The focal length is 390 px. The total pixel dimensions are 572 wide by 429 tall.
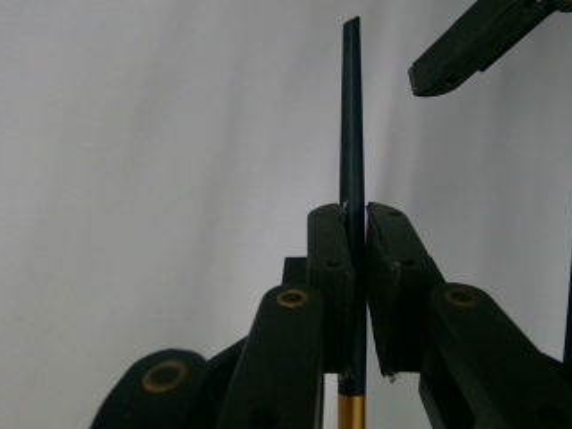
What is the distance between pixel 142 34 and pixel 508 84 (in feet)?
0.734

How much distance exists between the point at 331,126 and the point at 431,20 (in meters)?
0.092

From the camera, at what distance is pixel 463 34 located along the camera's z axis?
0.116m

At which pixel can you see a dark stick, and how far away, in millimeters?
(351, 115), 93 millimeters

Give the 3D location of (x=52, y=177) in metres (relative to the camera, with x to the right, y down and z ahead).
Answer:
(-0.134, -0.021, 0.232)

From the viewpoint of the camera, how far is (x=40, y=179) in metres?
0.232

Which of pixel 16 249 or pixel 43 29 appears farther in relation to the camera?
pixel 43 29

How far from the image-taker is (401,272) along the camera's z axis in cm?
7.2

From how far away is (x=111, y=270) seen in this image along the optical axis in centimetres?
21.7

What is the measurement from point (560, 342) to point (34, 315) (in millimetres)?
277

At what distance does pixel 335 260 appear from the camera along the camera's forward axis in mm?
77

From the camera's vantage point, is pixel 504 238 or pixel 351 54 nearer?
pixel 351 54

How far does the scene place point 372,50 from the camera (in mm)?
229

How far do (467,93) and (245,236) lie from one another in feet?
0.498

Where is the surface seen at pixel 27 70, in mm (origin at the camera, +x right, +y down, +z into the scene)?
(-158, -88, 248)

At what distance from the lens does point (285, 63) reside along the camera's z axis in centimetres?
23.3

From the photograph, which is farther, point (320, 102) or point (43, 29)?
point (43, 29)

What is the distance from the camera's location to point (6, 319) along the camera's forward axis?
21.8 cm
